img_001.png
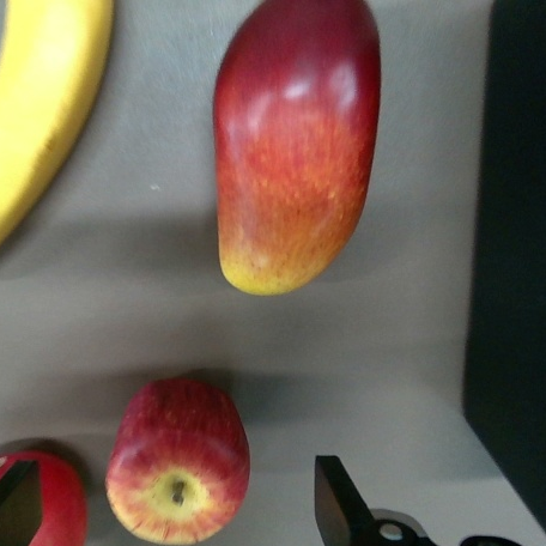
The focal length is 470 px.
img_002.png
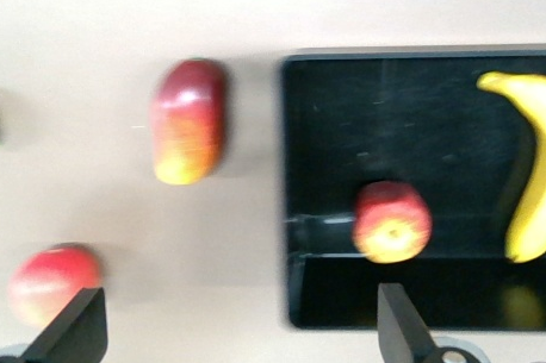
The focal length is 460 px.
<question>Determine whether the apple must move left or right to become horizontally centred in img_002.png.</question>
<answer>Left.</answer>
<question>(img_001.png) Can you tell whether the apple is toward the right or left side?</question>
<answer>Left.</answer>
